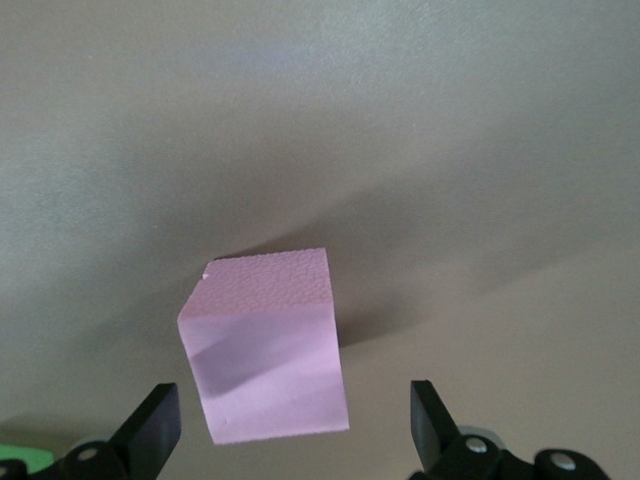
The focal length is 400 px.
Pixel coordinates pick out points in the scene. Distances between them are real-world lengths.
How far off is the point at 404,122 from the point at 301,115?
0.157ft

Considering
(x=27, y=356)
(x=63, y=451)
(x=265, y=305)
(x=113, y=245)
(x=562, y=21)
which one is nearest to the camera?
(x=265, y=305)

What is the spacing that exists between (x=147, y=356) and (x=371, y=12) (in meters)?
0.21

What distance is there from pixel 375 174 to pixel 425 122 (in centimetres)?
3.3

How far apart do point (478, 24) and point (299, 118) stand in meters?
0.09

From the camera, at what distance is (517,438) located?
25.3 cm

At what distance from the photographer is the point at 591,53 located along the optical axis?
0.18 metres

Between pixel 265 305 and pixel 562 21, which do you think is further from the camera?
pixel 562 21

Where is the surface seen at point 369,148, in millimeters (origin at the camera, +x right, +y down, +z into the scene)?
(24, -43, 186)

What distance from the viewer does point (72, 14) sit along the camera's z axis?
0.16 meters

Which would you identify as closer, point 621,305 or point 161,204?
point 161,204

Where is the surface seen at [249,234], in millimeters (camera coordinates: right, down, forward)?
(-35, -3, 199)

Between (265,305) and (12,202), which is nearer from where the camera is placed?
(265,305)

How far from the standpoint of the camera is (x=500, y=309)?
0.719ft

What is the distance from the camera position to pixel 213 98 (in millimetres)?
177

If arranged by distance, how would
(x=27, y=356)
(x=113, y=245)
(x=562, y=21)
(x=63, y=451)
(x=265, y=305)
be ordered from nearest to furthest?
(x=265, y=305), (x=562, y=21), (x=113, y=245), (x=27, y=356), (x=63, y=451)

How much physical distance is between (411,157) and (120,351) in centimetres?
18.8

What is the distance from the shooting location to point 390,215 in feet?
0.65

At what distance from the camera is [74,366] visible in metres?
0.22

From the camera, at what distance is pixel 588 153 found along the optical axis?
19.1 centimetres

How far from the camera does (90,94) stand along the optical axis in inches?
6.85

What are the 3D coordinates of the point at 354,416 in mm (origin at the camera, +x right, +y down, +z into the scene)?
(21, 109, 241)

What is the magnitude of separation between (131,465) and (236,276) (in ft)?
0.28
